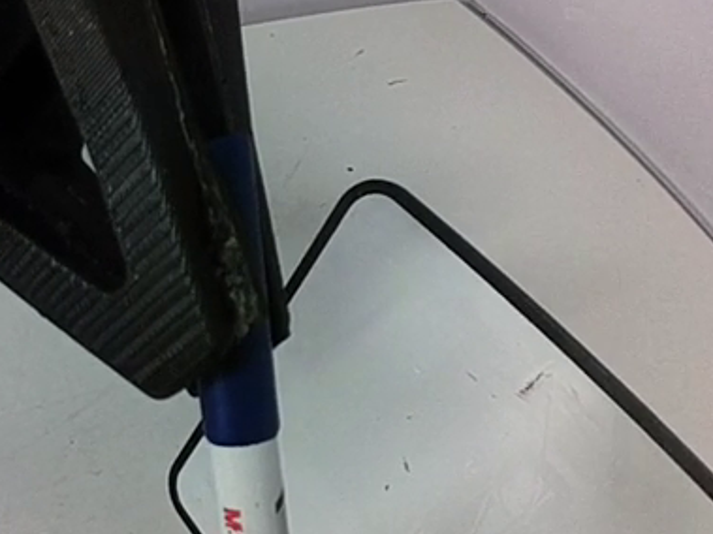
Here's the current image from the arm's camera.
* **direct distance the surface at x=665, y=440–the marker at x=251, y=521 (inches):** 6.4
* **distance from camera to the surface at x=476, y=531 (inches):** 9.1
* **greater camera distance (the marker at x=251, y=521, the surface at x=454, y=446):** surface at x=454, y=446
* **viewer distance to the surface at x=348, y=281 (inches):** 10.4
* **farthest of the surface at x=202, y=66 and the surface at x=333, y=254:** surface at x=333, y=254
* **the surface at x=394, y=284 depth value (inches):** 9.9
